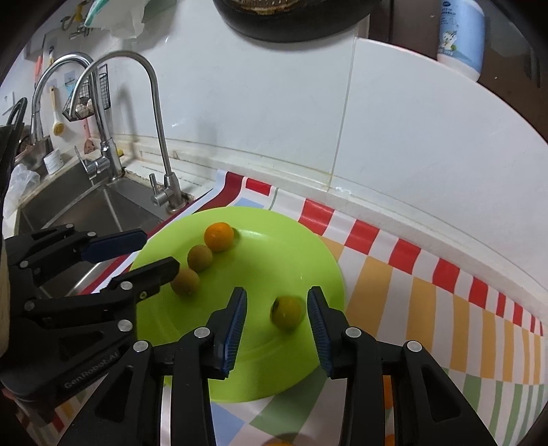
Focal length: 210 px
Q: Which sits closer to the camera, the spot at (358,67) or the spot at (407,382), in this frame? Answer in JSON.
A: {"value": "spot at (407,382)"}
Q: Which sits closer to the camera, the spot at (256,95) or the spot at (154,164), in this frame? Answer in JSON.
A: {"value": "spot at (256,95)"}
Q: Which sits closer to the camera, the spot at (332,135) or the spot at (183,321), in this frame? Answer in JSON.
A: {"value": "spot at (183,321)"}
